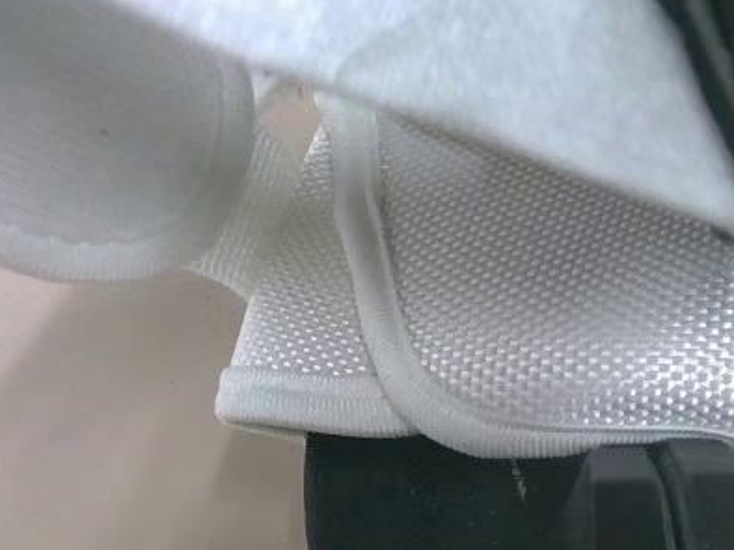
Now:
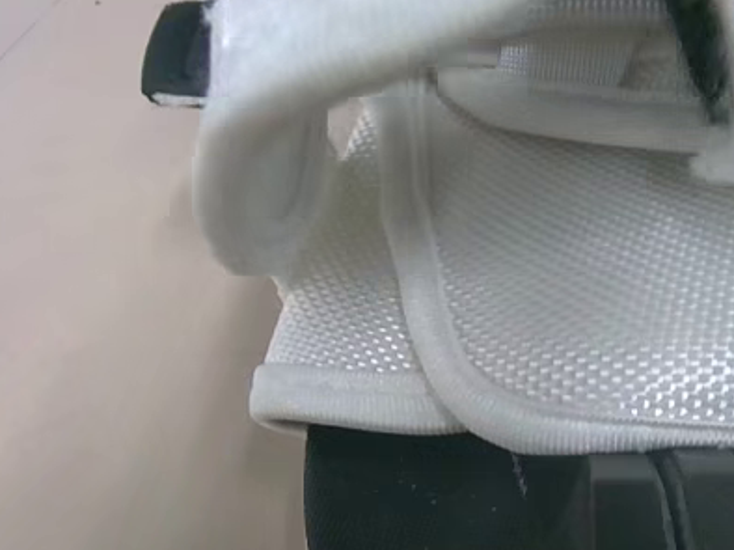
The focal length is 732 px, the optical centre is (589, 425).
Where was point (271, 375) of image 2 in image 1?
[235, 378]
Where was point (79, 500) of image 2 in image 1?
[67, 507]
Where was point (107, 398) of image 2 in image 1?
[94, 404]
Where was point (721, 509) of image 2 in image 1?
on the gripper
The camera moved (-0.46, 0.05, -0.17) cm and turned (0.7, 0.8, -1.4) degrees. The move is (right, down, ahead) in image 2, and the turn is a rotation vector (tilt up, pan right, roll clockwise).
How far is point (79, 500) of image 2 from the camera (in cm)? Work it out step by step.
Same point in image 1: (67, 507)
Lens distortion: too large to triangulate
Estimated depth ≈ 13.6 cm
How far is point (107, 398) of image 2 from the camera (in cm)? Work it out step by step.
Same point in image 1: (94, 404)
Lens distortion: too large to triangulate
Estimated depth ≈ 15.2 cm
